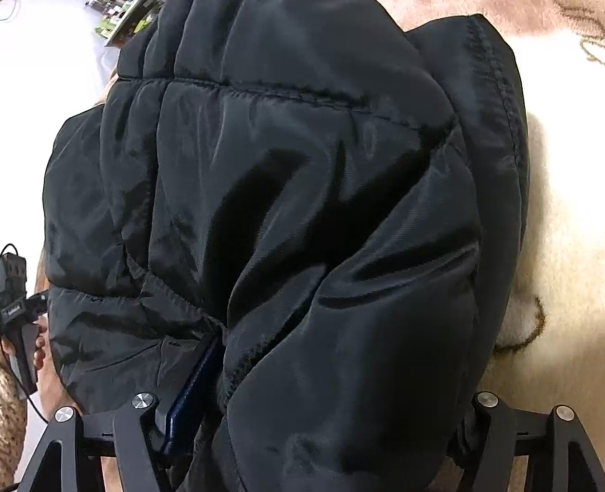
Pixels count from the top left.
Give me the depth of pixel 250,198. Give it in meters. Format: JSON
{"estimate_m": 0.076}
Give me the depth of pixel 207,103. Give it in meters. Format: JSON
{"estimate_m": 0.087}
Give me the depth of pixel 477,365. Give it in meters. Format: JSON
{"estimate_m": 0.061}
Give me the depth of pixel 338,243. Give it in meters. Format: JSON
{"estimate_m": 0.065}
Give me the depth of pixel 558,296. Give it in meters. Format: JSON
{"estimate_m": 0.068}
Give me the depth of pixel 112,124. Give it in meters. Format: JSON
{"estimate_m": 0.127}
